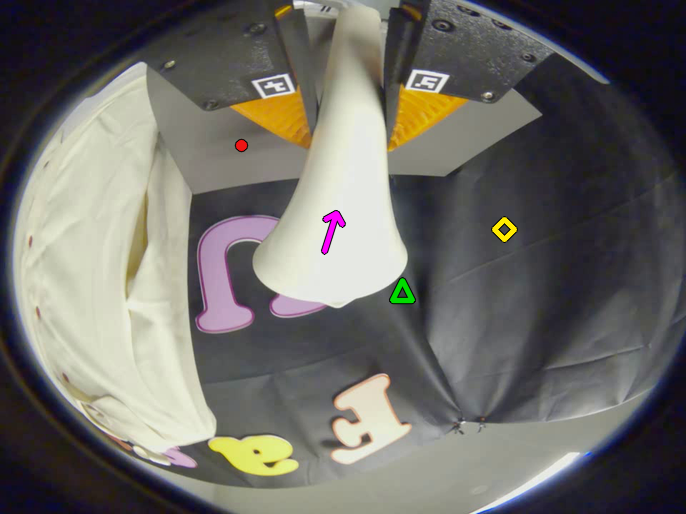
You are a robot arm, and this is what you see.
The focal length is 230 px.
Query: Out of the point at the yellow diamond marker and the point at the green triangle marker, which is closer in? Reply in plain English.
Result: Going with the point at the yellow diamond marker.
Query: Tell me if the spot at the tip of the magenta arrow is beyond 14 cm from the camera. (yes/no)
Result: No
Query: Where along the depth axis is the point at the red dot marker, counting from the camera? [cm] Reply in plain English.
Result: Its depth is about 24 cm.
